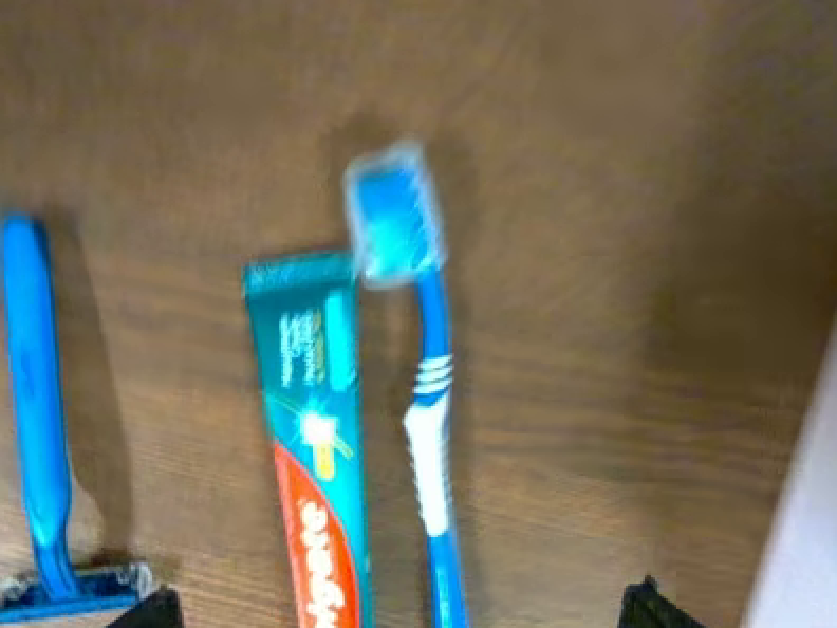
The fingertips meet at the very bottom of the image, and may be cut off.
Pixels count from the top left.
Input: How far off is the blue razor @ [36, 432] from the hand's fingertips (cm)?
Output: 14
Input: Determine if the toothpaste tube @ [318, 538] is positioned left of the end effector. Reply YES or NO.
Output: YES
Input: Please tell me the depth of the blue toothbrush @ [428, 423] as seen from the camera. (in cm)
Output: 20
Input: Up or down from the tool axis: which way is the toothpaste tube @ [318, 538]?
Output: down
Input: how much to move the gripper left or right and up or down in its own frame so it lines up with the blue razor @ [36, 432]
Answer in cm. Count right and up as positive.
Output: (-10, -2)
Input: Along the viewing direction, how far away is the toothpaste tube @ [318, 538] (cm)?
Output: 19
